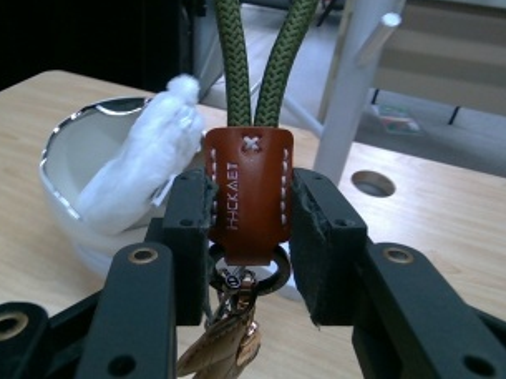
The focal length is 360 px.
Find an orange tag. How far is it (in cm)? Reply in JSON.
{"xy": [248, 152], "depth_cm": 9.2}
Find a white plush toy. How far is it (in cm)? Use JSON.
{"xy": [160, 145], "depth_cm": 22.6}
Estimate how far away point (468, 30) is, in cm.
121.9
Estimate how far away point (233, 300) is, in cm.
9.5
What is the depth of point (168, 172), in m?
0.226
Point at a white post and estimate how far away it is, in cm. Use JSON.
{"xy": [330, 152], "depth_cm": 22.9}
